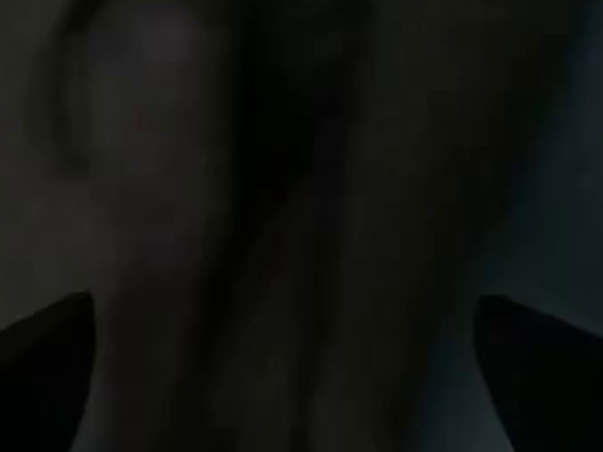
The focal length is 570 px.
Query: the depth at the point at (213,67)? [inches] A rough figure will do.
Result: 6 in
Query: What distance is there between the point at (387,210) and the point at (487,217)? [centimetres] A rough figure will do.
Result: 2 cm
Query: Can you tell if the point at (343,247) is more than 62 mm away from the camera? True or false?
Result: True
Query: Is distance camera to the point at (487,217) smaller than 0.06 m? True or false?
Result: False
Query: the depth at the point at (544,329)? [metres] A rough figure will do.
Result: 0.09 m
